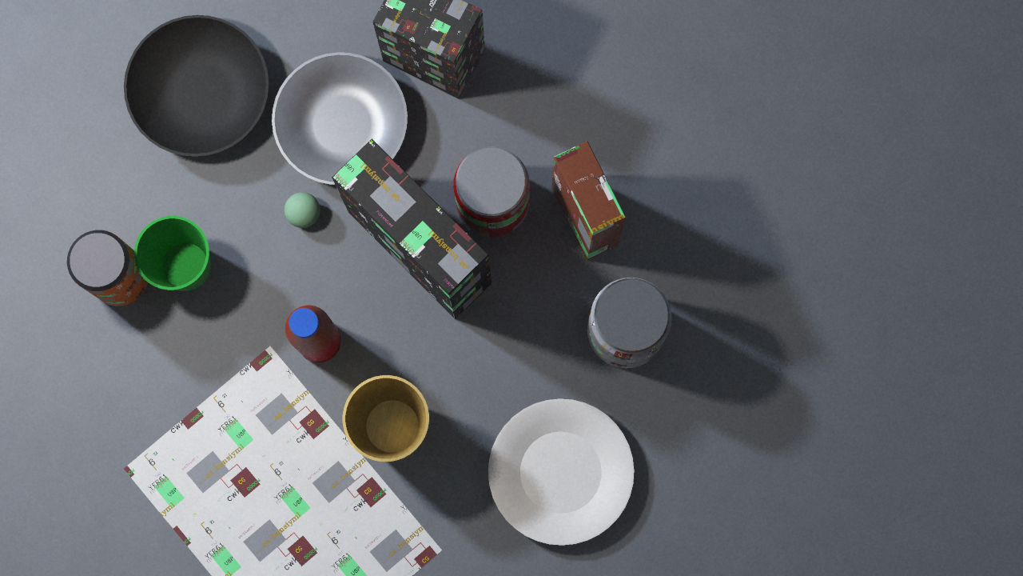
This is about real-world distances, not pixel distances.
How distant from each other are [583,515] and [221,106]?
61.6 cm

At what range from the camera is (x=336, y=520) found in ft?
7.119

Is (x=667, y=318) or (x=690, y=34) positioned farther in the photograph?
(x=690, y=34)

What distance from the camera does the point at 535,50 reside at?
2.247 m

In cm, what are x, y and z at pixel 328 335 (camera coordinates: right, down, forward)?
(-19.3, 5.0, 208.6)

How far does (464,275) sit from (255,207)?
13.00 inches

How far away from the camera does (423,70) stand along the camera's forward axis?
7.167ft

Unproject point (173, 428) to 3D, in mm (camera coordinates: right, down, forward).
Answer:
(-374, 155, 2186)

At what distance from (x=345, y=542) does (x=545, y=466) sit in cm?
23.5

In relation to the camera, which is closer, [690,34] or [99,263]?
[99,263]

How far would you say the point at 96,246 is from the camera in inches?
82.38

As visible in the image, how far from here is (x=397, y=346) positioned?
219.8 cm

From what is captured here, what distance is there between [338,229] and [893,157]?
24.88 inches

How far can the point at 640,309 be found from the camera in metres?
2.075

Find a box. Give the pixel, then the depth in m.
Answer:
[413, 228], 2.017 m

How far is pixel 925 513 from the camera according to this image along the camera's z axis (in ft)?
7.113

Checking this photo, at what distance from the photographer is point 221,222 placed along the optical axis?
222.0cm

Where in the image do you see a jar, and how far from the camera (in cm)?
[629,322], 207.3 cm
